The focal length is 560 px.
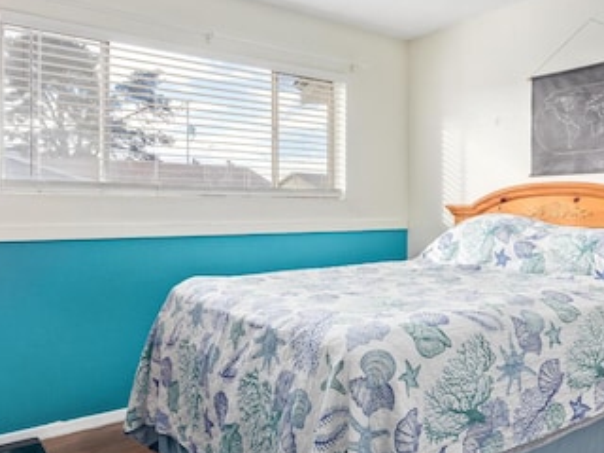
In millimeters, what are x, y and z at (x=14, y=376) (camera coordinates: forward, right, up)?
(2929, -1334, -711)

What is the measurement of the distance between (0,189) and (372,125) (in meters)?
2.33

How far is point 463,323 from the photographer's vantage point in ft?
5.34

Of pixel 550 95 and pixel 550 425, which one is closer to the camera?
pixel 550 425

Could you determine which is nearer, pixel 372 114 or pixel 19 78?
pixel 19 78

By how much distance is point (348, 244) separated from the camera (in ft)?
13.0

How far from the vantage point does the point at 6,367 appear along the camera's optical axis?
291 centimetres

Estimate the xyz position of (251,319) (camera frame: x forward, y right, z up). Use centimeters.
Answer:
(188, -15, -30)

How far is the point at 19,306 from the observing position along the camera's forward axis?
293 centimetres

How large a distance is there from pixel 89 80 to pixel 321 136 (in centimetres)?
148

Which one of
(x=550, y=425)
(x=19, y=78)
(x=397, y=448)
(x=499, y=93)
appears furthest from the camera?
(x=499, y=93)

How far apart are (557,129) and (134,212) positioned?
2.46 m

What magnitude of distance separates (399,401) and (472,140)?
8.92 feet

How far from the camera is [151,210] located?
3257 millimetres

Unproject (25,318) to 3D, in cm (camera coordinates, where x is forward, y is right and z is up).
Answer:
(294, -129, -44)

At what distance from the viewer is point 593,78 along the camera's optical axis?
291 cm

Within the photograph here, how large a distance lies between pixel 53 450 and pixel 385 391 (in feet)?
6.74

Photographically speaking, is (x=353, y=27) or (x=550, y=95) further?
(x=353, y=27)

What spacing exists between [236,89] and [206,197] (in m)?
0.70

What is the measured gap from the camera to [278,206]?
3.67 meters

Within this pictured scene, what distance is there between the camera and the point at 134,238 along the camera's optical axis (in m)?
3.21

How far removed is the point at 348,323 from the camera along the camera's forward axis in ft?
5.20

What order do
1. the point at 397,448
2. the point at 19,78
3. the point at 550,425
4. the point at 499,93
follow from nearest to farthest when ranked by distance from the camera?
1. the point at 397,448
2. the point at 550,425
3. the point at 19,78
4. the point at 499,93
